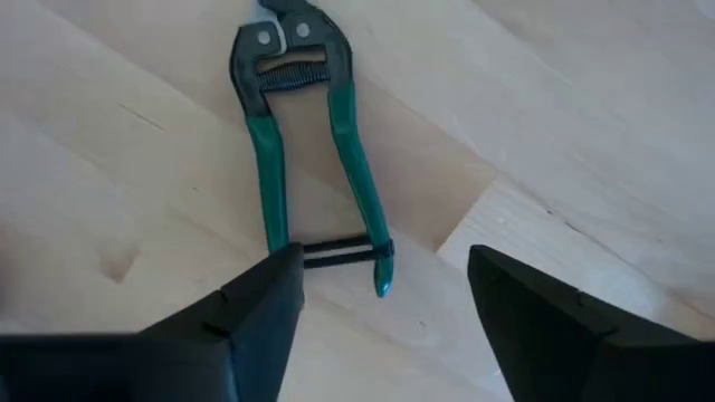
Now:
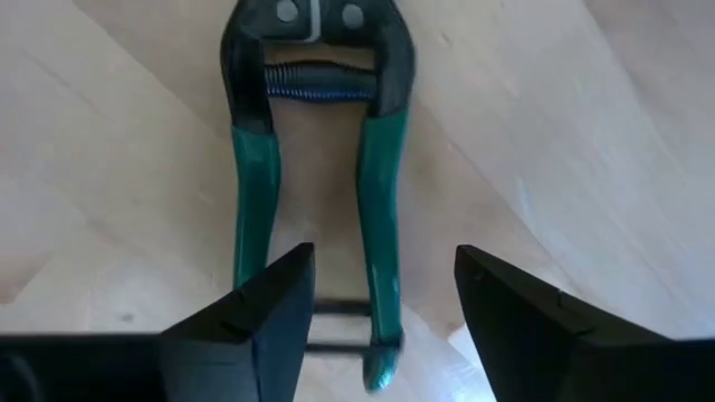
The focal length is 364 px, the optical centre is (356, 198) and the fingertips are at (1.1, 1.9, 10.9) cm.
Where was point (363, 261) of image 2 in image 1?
[353, 198]
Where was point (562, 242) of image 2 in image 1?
[502, 156]
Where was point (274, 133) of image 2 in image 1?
[273, 117]
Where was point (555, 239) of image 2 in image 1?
[496, 154]
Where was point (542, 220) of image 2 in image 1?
[480, 141]
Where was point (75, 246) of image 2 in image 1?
[161, 230]
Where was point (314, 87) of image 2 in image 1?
[289, 80]
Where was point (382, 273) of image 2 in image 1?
[365, 200]
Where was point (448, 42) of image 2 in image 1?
[371, 33]
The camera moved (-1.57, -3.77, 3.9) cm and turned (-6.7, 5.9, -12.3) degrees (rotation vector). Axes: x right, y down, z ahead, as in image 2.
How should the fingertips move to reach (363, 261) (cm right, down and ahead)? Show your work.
In image 1: (353, 198)
Lens distortion: small
With the camera's turn undone = (353, 198) rotated by (6.7, -5.9, 12.3) degrees = (320, 151)
Shift in y = 151 - 261 = -110 px
Pixels from centre = 151 - 198 = -47 px
Depth = (focal length × move down - pixels from centre × move ahead) / shift = (364 × (-3.77) - (-47) × 3.9) / (-110) = (-1372.28 - (-183.3)) / (-110) = -1188.98 / (-110) = 10.8 cm
Right of the camera = (x - centre x) × depth / focal length = (363 - 356) × 10.8 / 364 = 0.2 cm
Down from the camera = (y - centre y) × depth / focal length = (261 - 198) × 10.8 / 364 = 1.9 cm
From the fingertips = (right, down, depth) - fingertips = (0.2, 1.9, 10.8) - (1.1, 1.9, 10.9) = (-0.9, 0.0, -0.1) cm
If I closed now, would that point be between the fingertips? yes
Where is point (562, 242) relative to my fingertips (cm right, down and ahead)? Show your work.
In image 1: (502, 156)
Lens distortion: small
With the camera's turn undone = (502, 156) rotated by (6.7, -5.9, 12.3) degrees = (472, 142)
Shift in y = 142 - 242 = -100 px
Pixels from centre = 142 - 198 = -56 px
Depth = (focal length × move down - pixels from centre × move ahead) / shift = (364 × (-3.77) - (-56) × 3.9) / (-100) = (-1372.28 - (-218.4)) / (-100) = -1153.88 / (-100) = 11.5 cm
Right of the camera = (x - centre x) × depth / focal length = (562 - 356) × 11.5 / 364 = 6.5 cm
Down from the camera = (y - centre y) × depth / focal length = (242 - 198) × 11.5 / 364 = 1.4 cm
From the fingertips = (right, down, depth) - fingertips = (6.5, 1.4, 11.5) - (1.1, 1.9, 10.9) = (5.4, -0.5, 0.6) cm
If I closed now, would that point be between the fingertips? no
